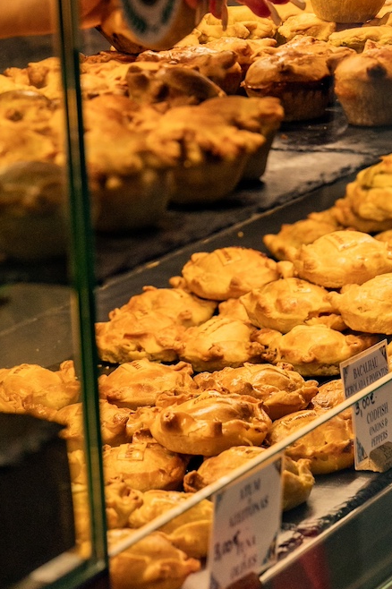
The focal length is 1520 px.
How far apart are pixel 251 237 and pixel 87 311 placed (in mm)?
1084

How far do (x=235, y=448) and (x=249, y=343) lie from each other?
27 cm

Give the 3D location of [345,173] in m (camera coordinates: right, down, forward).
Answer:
(0.14, -0.11, 1.40)

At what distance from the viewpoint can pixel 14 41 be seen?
109 centimetres

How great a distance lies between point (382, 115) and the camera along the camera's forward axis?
1.52 meters

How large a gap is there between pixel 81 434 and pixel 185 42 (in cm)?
37

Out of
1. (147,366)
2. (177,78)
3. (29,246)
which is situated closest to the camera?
(29,246)

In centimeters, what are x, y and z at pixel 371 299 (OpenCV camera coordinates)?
(22, 1, 191)

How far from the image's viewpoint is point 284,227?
2.17 metres

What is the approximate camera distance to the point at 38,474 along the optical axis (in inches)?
42.9

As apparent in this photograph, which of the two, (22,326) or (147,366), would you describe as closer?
(22,326)

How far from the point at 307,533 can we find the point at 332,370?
12.5 inches

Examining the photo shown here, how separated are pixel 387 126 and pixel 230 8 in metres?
0.23

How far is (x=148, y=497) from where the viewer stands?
147 cm

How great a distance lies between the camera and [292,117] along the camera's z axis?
146 cm

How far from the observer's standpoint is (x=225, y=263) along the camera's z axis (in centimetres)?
204

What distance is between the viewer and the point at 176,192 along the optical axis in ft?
3.89

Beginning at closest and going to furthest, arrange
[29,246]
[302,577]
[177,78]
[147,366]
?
[29,246] → [177,78] → [302,577] → [147,366]

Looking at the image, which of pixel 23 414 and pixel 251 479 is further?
pixel 251 479

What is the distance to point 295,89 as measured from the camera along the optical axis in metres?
1.47

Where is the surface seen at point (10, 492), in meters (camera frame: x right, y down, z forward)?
(-0.13, 0.14, 1.07)

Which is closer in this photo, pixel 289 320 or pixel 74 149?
pixel 74 149

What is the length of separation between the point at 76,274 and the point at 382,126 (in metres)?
0.53
